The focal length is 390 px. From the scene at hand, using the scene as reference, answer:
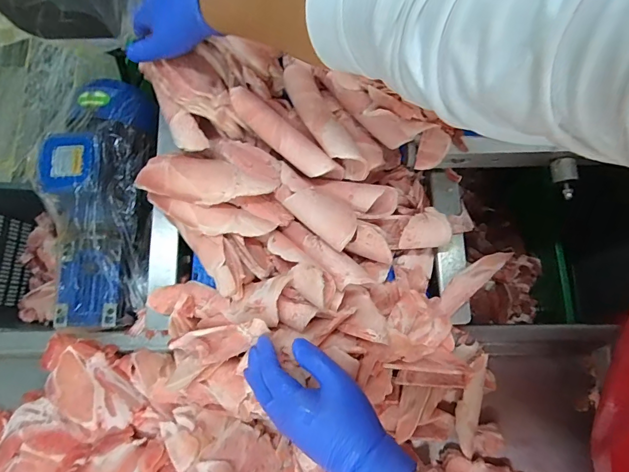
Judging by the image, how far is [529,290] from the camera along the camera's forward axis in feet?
3.407

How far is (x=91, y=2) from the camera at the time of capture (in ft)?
1.801

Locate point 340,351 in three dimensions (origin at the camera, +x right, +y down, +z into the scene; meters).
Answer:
(0.029, 0.129, 0.433)

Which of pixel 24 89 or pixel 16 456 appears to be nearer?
pixel 16 456

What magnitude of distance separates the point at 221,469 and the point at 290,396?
16.6cm

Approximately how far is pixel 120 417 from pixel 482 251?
866 mm

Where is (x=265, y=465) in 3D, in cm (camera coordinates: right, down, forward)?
(-6.5, 30.2, 51.2)

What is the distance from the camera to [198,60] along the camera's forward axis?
548mm

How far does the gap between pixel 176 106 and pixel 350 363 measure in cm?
40.2

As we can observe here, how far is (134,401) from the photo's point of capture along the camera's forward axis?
53.7cm

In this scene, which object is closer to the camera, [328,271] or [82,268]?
[328,271]

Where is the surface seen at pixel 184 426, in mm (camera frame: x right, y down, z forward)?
(-176, 258, 526)

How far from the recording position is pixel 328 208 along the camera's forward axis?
0.488 m

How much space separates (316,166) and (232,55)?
20.9 cm

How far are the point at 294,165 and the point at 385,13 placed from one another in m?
0.265

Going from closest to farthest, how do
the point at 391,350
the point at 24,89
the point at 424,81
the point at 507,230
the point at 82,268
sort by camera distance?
the point at 424,81 < the point at 391,350 < the point at 82,268 < the point at 507,230 < the point at 24,89

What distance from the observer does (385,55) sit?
11.94 inches

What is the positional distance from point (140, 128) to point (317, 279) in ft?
1.203

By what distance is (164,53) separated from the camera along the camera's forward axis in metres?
0.512

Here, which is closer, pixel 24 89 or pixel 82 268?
pixel 82 268

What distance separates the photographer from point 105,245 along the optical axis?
0.550 metres

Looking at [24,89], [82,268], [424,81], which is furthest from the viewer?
[24,89]

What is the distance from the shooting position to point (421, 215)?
515 mm
